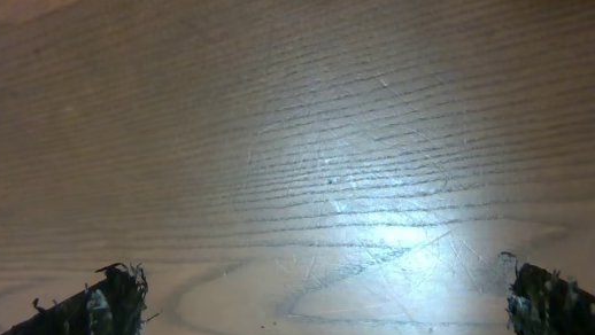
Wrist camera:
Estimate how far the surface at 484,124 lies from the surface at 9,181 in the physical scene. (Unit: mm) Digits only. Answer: 316
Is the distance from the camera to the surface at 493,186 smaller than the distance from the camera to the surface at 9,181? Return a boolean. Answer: True
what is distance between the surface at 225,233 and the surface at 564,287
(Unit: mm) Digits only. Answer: 204
